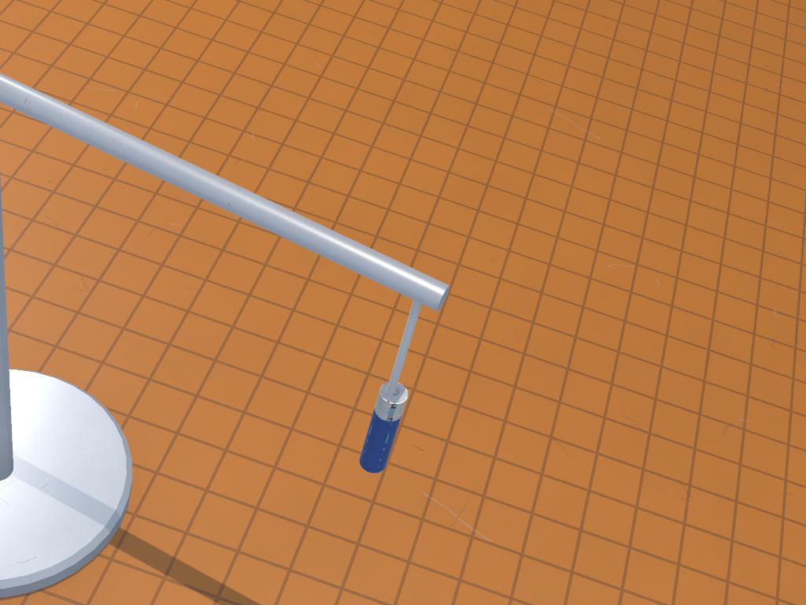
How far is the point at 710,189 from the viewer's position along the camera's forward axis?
90.8 cm

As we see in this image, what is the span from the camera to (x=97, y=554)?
0.616 meters

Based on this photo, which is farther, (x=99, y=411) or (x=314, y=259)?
(x=314, y=259)

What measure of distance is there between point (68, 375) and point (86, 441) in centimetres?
5.7

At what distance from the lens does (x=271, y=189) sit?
0.819m

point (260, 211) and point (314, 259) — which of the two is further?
point (314, 259)

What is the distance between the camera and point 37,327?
0.707 meters

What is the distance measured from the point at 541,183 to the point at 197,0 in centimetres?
29.2

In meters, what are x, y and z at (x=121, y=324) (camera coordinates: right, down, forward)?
(-0.159, 0.013, 0.720)

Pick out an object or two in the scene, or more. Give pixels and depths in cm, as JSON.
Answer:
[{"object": "battery", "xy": [382, 428], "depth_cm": 46.8}]

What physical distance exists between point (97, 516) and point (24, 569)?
1.70 inches

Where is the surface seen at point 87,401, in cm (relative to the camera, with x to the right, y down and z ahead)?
(-16.4, 5.1, 66.3)

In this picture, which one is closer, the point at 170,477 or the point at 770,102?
the point at 170,477

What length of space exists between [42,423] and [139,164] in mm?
256

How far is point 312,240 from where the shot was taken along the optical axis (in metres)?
0.423

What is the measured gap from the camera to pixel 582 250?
32.98 inches

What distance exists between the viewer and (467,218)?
0.837 meters

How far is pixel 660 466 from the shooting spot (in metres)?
0.727
